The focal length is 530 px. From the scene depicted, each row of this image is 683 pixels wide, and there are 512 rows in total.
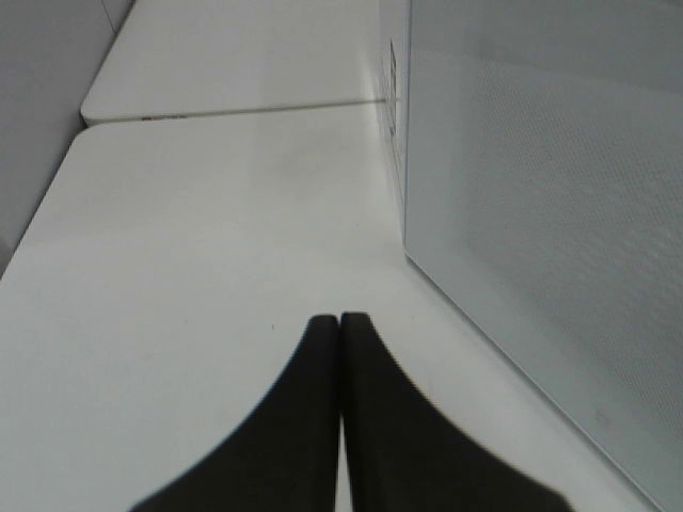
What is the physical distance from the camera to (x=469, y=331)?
1.234 feet

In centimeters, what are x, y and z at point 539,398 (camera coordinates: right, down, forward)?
(12.7, 10.5, 33.6)

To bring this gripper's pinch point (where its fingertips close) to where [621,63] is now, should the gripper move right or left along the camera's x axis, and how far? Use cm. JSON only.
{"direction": "right", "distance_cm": 10.7}

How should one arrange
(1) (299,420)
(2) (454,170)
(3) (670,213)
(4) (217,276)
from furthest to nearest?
1. (4) (217,276)
2. (2) (454,170)
3. (3) (670,213)
4. (1) (299,420)

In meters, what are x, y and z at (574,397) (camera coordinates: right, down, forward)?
(0.138, 0.097, 0.312)

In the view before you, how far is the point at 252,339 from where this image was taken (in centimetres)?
38.5

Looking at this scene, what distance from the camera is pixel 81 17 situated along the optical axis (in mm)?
648

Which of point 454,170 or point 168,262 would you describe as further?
point 168,262

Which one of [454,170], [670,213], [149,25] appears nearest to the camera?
[670,213]

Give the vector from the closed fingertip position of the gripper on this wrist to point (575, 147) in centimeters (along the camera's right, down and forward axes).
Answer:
(10.6, -7.0, 11.6)

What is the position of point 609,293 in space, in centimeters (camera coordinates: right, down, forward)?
(12.9, 2.9, 25.3)

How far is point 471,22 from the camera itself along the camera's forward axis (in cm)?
26.2

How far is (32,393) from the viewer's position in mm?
369

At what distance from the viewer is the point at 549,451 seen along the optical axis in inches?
12.29

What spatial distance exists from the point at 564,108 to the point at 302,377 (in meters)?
0.195

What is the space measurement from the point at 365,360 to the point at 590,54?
0.177 metres

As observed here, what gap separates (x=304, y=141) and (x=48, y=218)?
256 mm

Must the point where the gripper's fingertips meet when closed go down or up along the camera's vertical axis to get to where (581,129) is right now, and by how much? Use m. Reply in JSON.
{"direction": "up", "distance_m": 0.077}

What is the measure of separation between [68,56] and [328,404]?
64.7cm

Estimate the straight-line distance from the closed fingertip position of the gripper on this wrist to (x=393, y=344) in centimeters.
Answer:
25.9

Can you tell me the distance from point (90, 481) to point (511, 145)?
1.030 ft

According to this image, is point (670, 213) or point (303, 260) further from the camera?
point (303, 260)

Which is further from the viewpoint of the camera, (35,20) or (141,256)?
(35,20)

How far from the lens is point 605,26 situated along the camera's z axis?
0.201 metres

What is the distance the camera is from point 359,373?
3.58 inches

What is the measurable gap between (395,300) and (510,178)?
14.9cm

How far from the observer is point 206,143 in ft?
1.852
